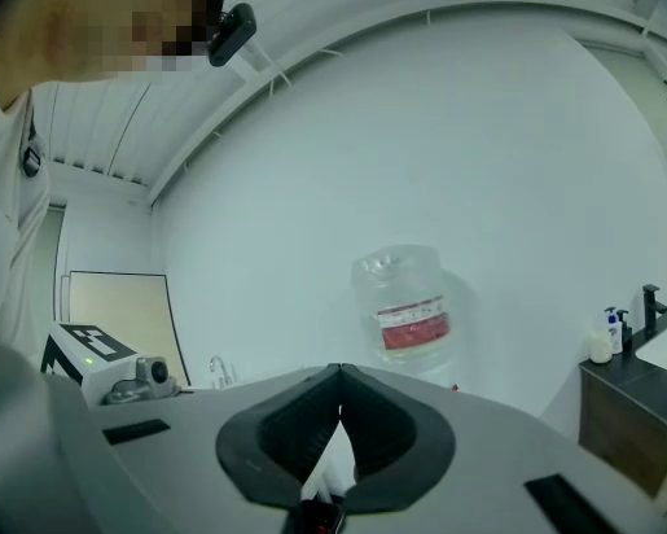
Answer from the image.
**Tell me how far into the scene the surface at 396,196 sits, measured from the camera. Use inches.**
27.9 inches

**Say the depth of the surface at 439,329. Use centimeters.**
43.0 centimeters

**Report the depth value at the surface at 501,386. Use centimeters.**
48.5 centimeters

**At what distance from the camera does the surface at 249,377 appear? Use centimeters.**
98.0 centimeters

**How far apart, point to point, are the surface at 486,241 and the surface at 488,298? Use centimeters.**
19.4 centimeters

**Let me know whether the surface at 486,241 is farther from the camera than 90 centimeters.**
no

